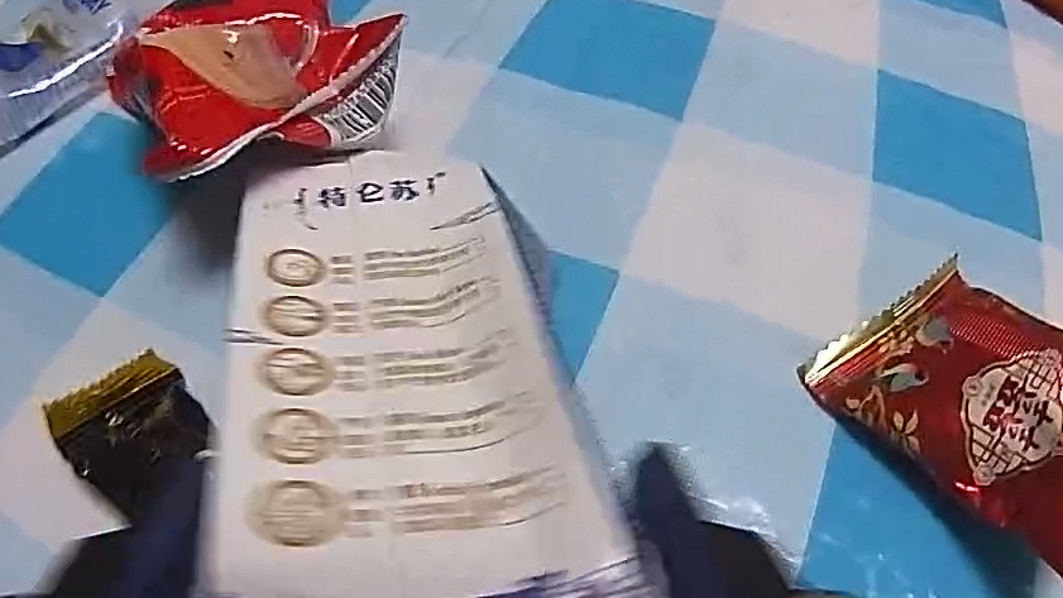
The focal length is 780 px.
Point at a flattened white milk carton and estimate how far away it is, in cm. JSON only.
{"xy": [401, 390], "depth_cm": 11.0}
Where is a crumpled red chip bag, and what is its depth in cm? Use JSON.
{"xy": [262, 61], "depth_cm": 17.7}
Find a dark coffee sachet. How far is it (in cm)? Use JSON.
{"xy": [135, 440], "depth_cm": 14.5}
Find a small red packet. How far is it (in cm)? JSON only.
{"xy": [995, 415], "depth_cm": 12.0}
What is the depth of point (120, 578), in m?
0.080
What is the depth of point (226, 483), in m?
0.098
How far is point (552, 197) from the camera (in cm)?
19.0
